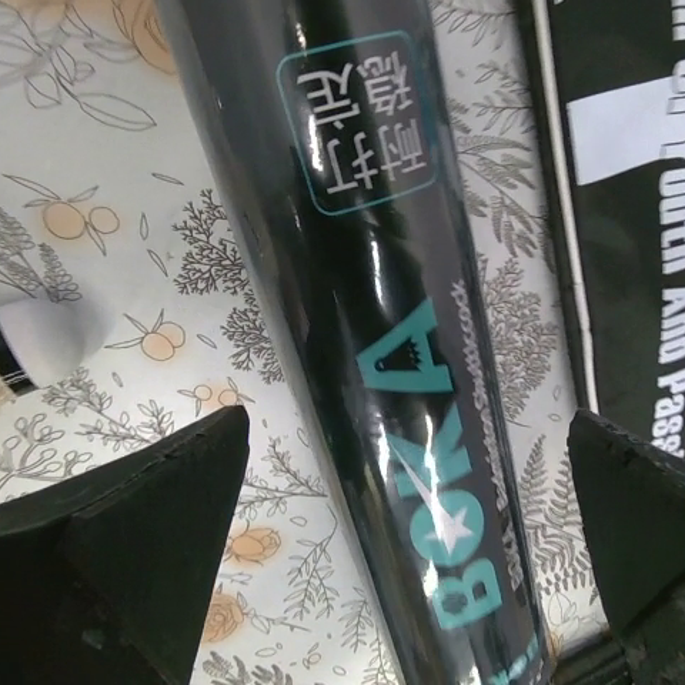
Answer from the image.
What's the z-distance of the black cylindrical tube at pixel [316, 99] from the camera? Approx. 0.119 meters.
Relative to the hand, does the black cylindrical tube at pixel [316, 99] fall on the left or right? Left.
